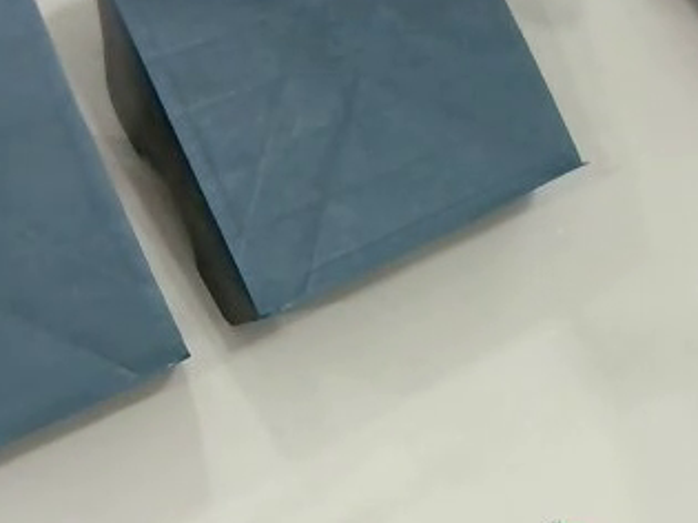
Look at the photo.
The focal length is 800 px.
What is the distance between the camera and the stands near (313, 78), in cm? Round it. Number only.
41
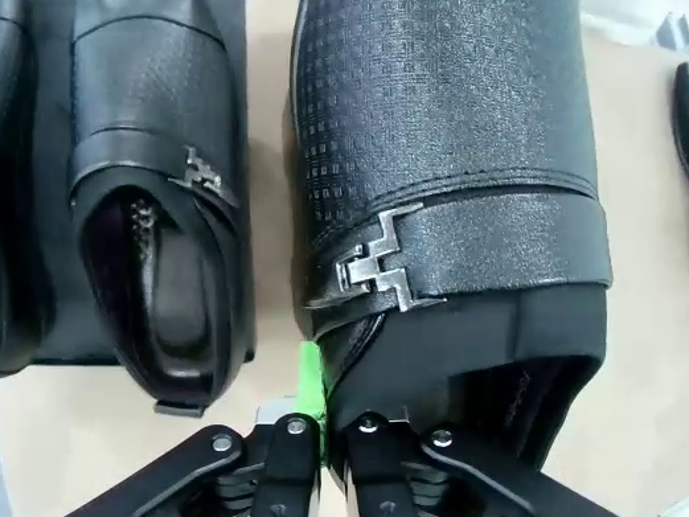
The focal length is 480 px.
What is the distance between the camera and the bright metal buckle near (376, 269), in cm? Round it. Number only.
10
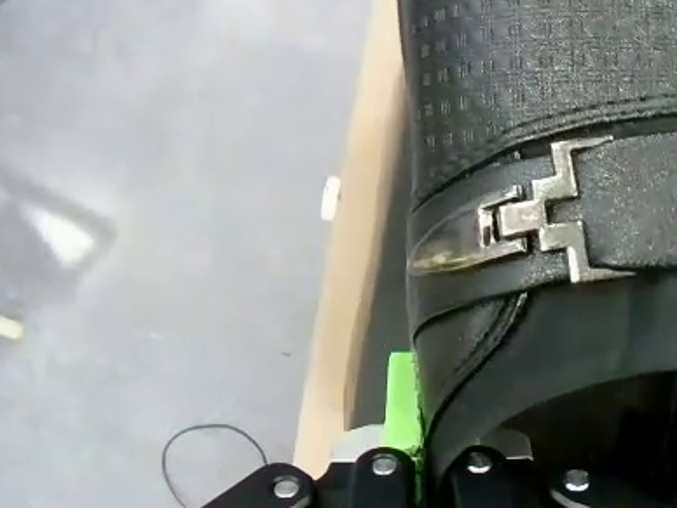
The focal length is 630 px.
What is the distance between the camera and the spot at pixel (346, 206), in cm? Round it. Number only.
34
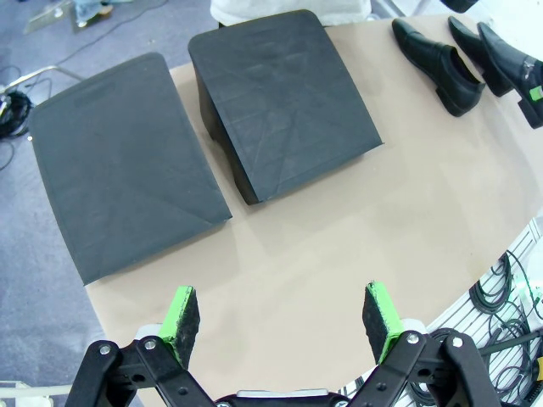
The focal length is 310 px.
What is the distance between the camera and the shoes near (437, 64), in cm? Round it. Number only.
52
